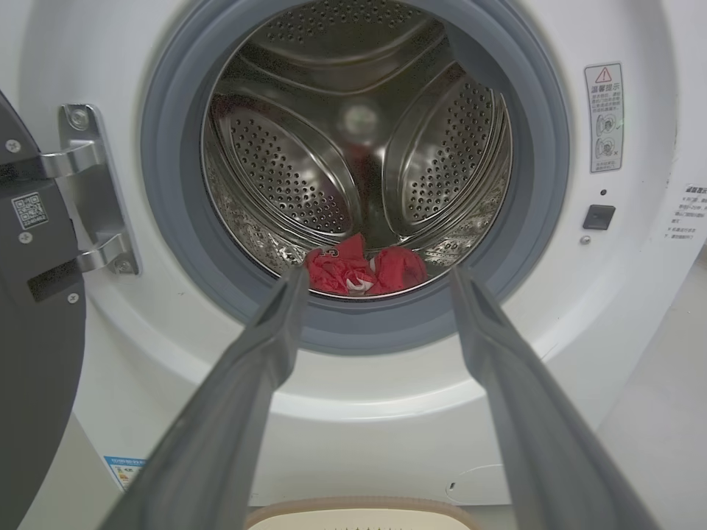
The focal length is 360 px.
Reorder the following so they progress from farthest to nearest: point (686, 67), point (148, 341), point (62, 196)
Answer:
1. point (148, 341)
2. point (62, 196)
3. point (686, 67)

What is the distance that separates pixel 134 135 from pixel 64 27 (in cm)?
7.6

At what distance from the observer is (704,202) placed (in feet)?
0.861

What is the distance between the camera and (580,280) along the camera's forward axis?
0.326 meters

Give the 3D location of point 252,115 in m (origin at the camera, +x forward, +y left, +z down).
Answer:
(0.653, 0.180, -0.269)

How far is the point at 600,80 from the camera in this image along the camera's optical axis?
239 millimetres

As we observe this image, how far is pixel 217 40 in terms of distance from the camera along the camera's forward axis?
9.54 inches

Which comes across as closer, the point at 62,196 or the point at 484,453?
the point at 62,196

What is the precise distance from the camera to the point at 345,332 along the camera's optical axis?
379 mm

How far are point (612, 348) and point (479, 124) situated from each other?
0.491m

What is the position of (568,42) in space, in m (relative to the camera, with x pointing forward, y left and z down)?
(0.228, -0.149, -0.155)

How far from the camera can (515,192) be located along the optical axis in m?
0.318

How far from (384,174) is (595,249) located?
47.6cm

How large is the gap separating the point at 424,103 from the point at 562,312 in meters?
0.470

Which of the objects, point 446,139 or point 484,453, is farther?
point 446,139

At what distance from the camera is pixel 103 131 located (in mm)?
277

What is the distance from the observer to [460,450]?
44.0 cm

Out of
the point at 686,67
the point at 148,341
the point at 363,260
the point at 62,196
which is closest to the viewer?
the point at 686,67

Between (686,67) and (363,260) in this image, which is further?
(363,260)

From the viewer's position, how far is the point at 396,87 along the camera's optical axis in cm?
62.8

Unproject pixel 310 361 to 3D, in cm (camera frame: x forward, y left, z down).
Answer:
(39.4, 4.5, 10.3)

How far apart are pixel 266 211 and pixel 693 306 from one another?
1.260 metres

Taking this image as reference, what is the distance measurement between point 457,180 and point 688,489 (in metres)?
0.692
